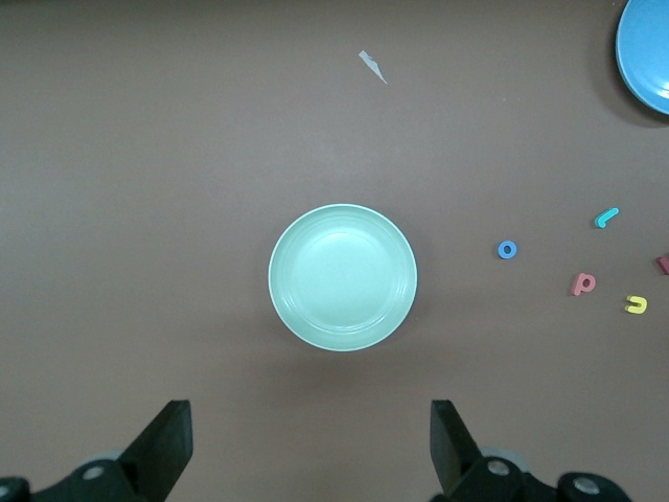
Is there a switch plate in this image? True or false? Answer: False
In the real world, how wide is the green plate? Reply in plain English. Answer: The physical width of the green plate comes out to 19.8 cm.
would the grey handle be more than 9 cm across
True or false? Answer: I can't tell, because I don't see any grey handle.
